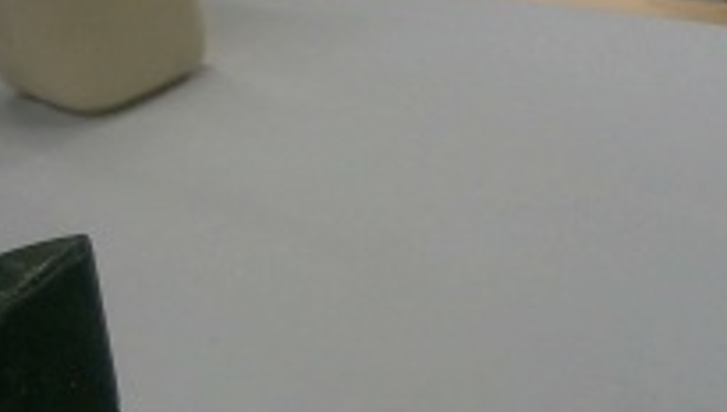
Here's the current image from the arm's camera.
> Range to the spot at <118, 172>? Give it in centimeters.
31.8 centimetres
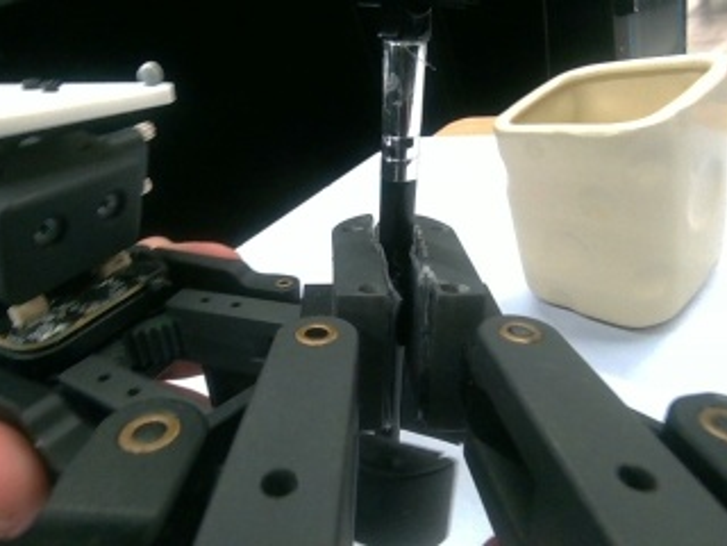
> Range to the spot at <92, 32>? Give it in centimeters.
91.7 centimetres
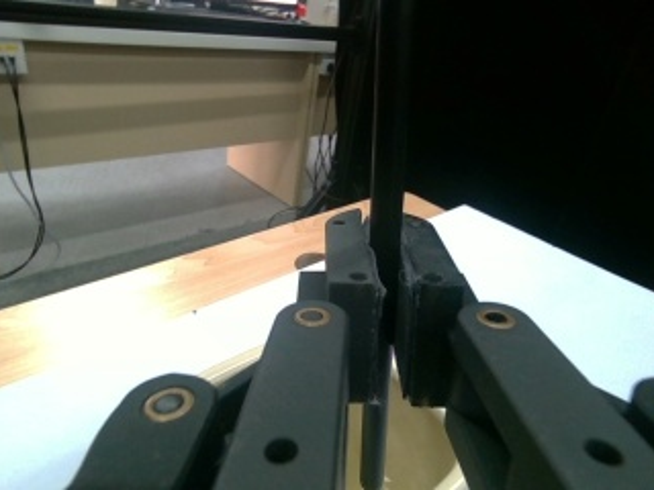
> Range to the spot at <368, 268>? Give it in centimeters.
8.6 centimetres
